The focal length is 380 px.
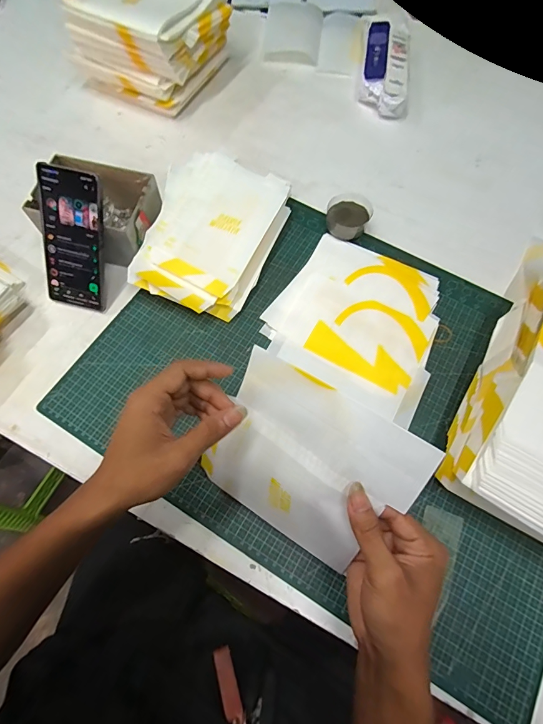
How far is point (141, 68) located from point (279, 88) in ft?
0.80

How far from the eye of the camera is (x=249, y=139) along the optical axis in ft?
2.09

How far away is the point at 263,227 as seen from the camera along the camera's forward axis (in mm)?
501

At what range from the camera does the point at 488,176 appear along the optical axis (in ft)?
2.04

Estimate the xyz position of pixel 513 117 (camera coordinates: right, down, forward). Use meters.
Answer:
(0.449, -0.454, 0.696)

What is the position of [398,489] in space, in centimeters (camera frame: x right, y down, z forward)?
(9.9, 9.9, 29.3)

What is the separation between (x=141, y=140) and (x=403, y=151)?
1.446 ft

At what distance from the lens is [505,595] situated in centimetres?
38.5

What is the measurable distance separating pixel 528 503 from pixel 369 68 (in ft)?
2.37

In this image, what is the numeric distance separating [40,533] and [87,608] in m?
0.24

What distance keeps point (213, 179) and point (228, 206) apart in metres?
0.05

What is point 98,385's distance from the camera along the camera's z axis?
45.9cm

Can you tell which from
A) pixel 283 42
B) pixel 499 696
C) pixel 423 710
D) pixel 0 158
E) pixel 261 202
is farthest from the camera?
pixel 283 42

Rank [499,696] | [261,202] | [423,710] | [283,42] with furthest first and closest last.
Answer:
[283,42], [261,202], [499,696], [423,710]

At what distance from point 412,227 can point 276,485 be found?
0.44m

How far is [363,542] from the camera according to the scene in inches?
11.33

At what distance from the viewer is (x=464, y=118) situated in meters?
0.68

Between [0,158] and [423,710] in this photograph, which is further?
[0,158]

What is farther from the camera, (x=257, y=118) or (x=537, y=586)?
(x=257, y=118)

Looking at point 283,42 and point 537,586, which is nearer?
point 537,586

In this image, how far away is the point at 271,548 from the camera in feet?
1.30

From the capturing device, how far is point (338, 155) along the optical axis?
2.068ft

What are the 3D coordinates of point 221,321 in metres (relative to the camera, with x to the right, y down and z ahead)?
(-0.066, -0.053, 0.495)
